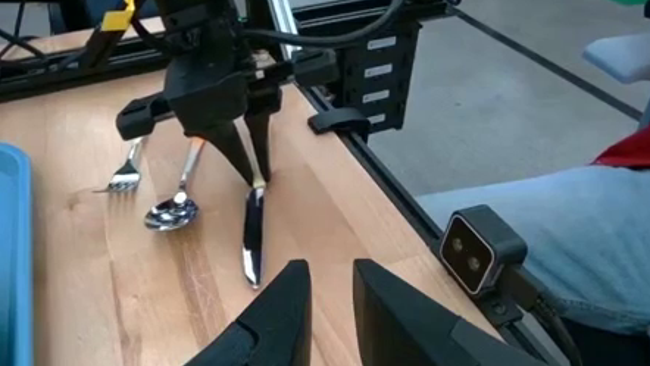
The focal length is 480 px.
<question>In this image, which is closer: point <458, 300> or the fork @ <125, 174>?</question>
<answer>point <458, 300></answer>
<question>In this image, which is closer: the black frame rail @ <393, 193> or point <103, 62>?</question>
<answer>the black frame rail @ <393, 193></answer>
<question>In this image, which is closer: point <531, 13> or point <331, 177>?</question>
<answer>point <331, 177></answer>
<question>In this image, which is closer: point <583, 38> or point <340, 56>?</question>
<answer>point <340, 56></answer>
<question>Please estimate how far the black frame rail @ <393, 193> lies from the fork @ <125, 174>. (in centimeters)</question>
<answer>about 24.1 cm</answer>
